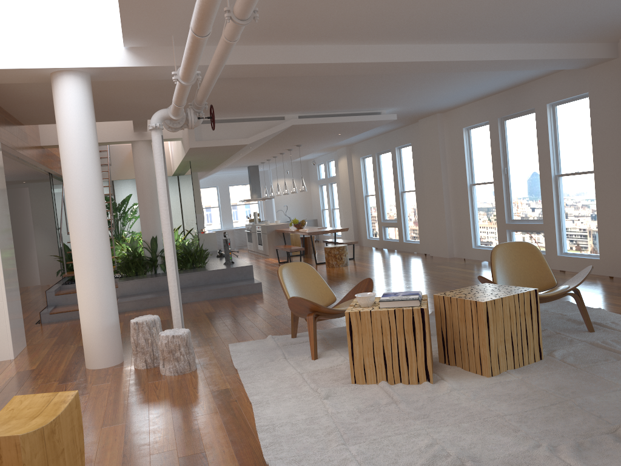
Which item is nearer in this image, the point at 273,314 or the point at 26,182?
the point at 273,314

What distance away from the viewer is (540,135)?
767 centimetres

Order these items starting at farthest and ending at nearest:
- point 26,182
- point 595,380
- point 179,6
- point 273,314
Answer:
1. point 26,182
2. point 273,314
3. point 179,6
4. point 595,380

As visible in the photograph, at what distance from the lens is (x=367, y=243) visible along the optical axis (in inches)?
555

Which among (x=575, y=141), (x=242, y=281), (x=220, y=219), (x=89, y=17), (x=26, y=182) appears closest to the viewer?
(x=89, y=17)

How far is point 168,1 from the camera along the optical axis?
3813mm

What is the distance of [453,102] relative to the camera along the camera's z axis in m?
8.87

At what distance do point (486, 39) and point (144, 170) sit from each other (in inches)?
224

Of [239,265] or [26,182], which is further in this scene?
[26,182]

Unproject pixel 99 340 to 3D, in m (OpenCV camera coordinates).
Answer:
(-1.87, 0.95, 4.77)

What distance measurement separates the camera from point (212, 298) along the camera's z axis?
26.3 feet

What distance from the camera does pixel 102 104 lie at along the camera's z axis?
646cm

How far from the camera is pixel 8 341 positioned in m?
5.45

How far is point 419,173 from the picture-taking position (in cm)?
1108

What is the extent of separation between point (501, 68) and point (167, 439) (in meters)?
5.40

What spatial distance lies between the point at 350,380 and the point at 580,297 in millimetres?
2109

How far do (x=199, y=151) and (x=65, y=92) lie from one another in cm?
389

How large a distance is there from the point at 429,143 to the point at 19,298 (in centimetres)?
747

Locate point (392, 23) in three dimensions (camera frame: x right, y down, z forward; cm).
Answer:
(72, -186, 478)

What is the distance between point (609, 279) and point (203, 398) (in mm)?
5270

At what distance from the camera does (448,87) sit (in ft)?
24.8

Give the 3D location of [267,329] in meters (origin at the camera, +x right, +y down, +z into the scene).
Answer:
(-0.45, 1.02, 5.66)

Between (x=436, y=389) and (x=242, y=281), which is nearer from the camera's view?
(x=436, y=389)
